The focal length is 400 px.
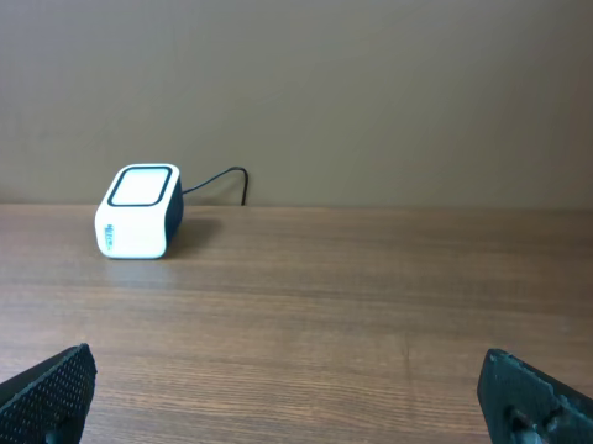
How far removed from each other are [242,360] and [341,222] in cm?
28.4

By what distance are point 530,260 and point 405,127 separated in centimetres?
23.7

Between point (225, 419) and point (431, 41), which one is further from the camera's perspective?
point (431, 41)

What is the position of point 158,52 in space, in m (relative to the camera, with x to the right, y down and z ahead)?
(-0.193, -0.238, 0.554)

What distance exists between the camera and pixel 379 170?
1.977 feet

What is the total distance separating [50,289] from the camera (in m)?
0.45

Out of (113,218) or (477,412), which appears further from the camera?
(113,218)

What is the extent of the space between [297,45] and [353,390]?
0.43 meters

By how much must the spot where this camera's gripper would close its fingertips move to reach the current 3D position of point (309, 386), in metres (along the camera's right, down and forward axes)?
(0.013, 0.097, 0.224)

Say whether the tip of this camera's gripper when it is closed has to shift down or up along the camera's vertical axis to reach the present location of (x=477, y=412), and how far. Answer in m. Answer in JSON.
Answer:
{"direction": "down", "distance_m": 0.105}

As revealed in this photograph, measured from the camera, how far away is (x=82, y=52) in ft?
1.85

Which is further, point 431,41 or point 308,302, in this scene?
point 431,41

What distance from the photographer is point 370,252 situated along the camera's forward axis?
0.50 meters

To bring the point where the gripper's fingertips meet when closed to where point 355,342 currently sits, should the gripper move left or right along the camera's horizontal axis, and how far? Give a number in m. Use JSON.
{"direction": "right", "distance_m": 0.055}

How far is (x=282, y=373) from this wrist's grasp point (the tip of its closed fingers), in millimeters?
253

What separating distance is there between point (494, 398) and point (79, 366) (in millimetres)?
92

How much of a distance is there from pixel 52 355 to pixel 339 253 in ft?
1.05

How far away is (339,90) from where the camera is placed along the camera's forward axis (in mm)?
557

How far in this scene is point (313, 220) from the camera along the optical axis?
1.929ft

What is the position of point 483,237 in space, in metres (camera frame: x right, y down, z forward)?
(0.246, 0.020, 0.531)

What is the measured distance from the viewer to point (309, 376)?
326 mm

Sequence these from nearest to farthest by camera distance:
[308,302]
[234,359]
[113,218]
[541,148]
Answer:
[234,359] < [308,302] < [113,218] < [541,148]

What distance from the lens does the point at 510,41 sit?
513mm

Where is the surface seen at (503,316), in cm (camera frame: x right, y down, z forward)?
(20.0, 9.2, 39.1)

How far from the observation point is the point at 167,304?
0.42 meters

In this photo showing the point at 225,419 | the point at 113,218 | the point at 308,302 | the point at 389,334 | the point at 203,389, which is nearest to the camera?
the point at 225,419

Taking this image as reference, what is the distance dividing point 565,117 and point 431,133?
0.17 m
